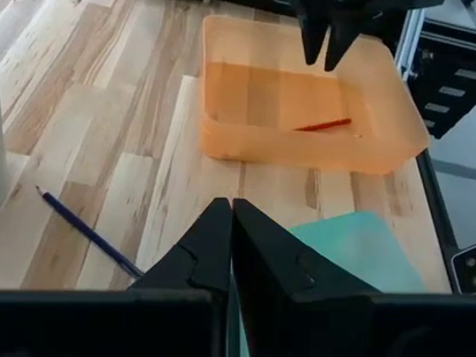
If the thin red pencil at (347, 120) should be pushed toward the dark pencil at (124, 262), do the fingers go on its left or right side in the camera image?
right
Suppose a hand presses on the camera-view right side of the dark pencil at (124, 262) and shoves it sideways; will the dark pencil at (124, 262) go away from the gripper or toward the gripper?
away from the gripper
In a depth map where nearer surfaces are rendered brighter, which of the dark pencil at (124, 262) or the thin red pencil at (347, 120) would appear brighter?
the dark pencil
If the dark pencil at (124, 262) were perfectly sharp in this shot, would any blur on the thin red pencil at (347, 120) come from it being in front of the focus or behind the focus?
behind the focus
